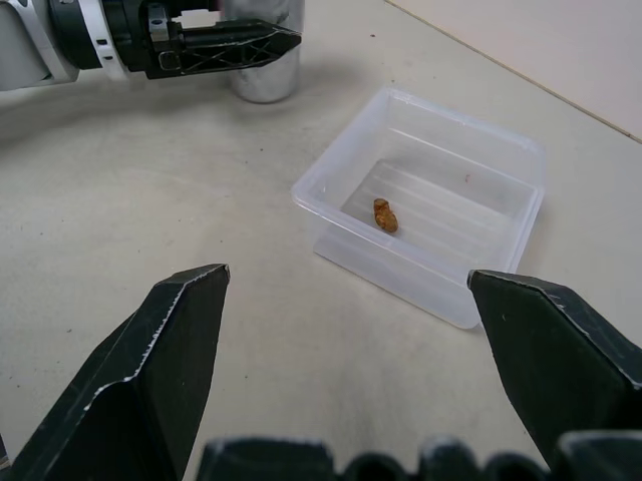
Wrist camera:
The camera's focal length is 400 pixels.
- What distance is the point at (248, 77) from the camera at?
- About 276 mm
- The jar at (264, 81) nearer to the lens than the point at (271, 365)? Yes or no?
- No
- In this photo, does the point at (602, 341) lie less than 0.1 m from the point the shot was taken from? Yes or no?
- Yes
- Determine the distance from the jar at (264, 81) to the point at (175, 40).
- About 64 mm
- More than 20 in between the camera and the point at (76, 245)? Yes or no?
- No
